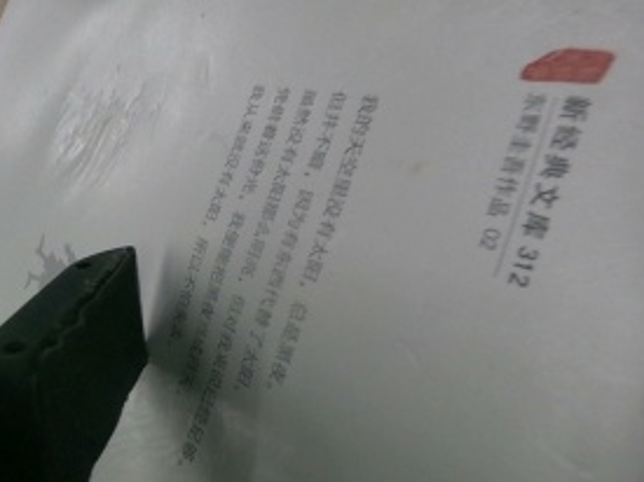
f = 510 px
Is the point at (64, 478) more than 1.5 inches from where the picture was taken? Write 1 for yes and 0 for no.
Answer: 1
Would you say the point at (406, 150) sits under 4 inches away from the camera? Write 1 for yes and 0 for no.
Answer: 1
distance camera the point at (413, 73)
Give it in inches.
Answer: 3.1 inches from the camera.
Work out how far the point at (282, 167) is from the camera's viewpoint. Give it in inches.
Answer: Estimated at 3.4 inches.
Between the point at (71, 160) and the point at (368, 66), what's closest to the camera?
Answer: The point at (368, 66).
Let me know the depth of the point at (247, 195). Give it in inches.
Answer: Roughly 3.3 inches from the viewpoint.
